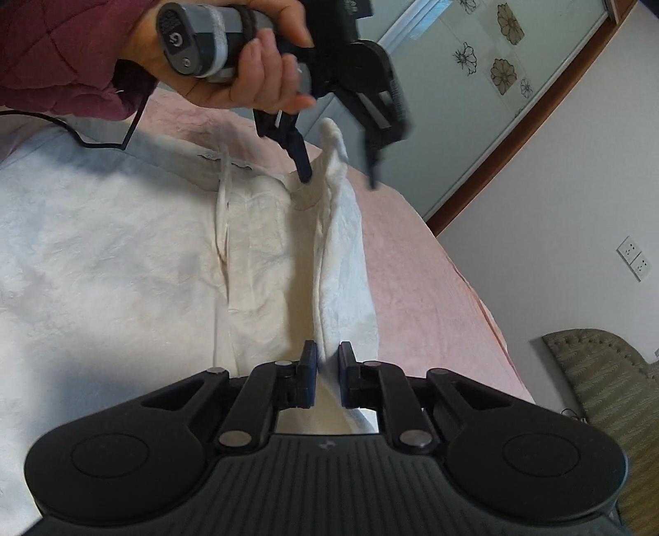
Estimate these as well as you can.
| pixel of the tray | no tray visible |
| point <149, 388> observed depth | 5.2 inches |
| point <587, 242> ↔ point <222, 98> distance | 54.5 inches |
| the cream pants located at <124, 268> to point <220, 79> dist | 5.9 inches |
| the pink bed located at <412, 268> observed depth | 17.9 inches |
